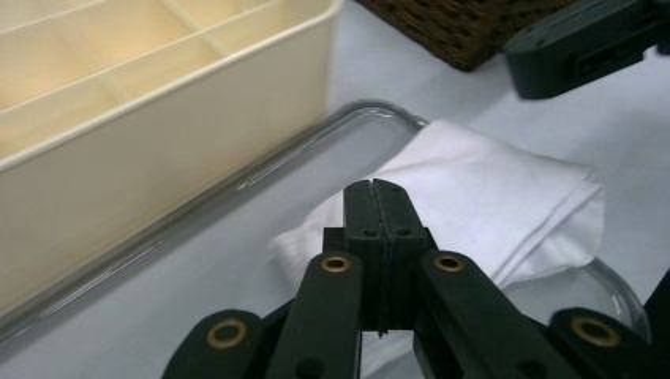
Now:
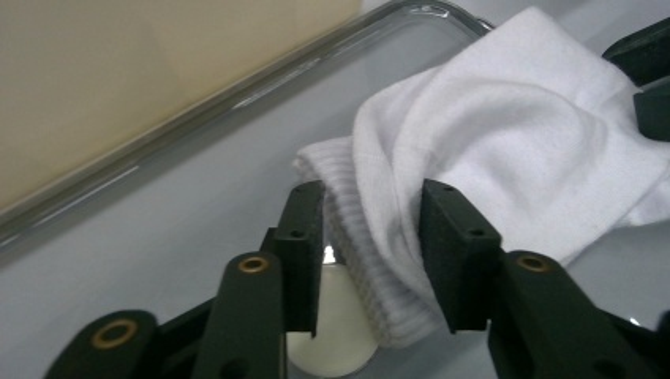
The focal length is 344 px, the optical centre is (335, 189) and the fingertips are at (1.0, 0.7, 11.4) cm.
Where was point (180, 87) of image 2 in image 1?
[182, 188]
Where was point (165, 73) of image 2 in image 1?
[172, 179]
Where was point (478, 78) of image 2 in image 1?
[414, 166]
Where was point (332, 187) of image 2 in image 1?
[297, 265]
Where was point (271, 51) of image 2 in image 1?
[254, 151]
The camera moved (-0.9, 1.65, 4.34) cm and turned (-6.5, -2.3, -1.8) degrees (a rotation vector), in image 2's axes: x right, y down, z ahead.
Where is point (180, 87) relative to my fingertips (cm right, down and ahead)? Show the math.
In image 1: (182, 188)
Lens distortion: small
With the camera's turn undone = (182, 188) rotated by (6.5, 2.3, 1.8) degrees = (198, 145)
Disparity in y = 145 - 87 = 58 px
Pixels from centre = 145 - 189 = -44 px
Depth = (focal length × move down - pixels from centre × move ahead) / disparity = (344 × 1.65 - (-44) × 4.34) / 58 = (567.6 - (-190.96)) / 58 = 758.56 / 58 = 13.1 cm
Right of the camera = (x - centre x) × depth / focal length = (180 - 335) × 13.1 / 344 = -5.9 cm
Down from the camera = (y - centre y) × depth / focal length = (87 - 189) × 13.1 / 344 = -3.9 cm
From the fingertips = (right, down, depth) - fingertips = (-5.9, -3.9, 13.1) - (1.0, 0.7, 11.4) = (-6.9, -4.6, 1.7) cm
Between the fingers? no
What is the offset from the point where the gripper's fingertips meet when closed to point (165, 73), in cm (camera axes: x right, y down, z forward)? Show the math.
In image 1: (172, 179)
Lens distortion: small
With the camera's turn undone = (172, 179) rotated by (6.5, 2.3, 1.8) degrees = (188, 135)
Disparity in y = 135 - 73 = 62 px
Pixels from centre = 135 - 189 = -54 px
Depth = (focal length × move down - pixels from centre × move ahead) / disparity = (344 × 1.65 - (-54) × 4.34) / 62 = (567.6 - (-234.36)) / 62 = 801.96 / 62 = 12.9 cm
Right of the camera = (x - centre x) × depth / focal length = (165 - 335) × 12.9 / 344 = -6.4 cm
Down from the camera = (y - centre y) × depth / focal length = (73 - 189) × 12.9 / 344 = -4.4 cm
From the fingertips = (right, down, depth) - fingertips = (-6.4, -4.4, 12.9) - (1.0, 0.7, 11.4) = (-7.4, -5.1, 1.5) cm
Between the fingers? no
